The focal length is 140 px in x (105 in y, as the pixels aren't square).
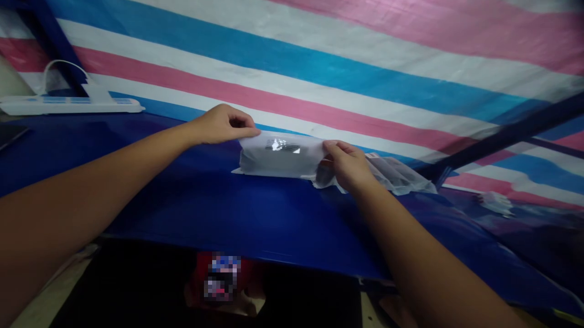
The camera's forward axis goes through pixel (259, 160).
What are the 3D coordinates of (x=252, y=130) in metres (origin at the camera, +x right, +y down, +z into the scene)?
(-0.012, -0.067, 0.239)

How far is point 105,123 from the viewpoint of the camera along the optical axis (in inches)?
15.55

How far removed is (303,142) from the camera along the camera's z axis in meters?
0.28

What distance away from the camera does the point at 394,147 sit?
475mm

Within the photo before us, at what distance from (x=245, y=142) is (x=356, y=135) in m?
0.40

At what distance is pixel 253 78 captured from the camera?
374 mm

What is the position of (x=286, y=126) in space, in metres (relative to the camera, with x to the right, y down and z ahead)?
(0.087, -0.151, 0.469)

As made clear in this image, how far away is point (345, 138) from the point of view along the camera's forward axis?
0.47 meters

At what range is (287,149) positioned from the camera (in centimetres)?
27.2

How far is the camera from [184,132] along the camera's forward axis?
0.20m

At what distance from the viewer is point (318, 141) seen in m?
0.28

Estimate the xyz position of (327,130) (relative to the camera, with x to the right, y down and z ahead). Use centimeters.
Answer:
(22.0, -13.3, 46.5)

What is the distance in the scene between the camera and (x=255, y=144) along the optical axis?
26.2 centimetres

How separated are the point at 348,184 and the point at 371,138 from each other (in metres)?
0.34
